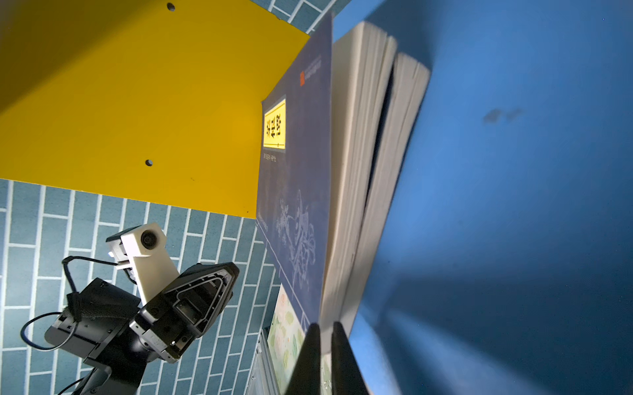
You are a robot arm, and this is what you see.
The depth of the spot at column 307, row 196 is 11.1 cm.
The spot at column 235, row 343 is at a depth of 66.5 cm.
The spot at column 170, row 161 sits 22.1 cm from the camera.
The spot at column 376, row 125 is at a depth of 8.7 cm.
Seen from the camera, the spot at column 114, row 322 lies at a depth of 26.0 cm.
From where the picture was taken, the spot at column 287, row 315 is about 53.8 cm away.
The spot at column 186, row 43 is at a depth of 20.6 cm.
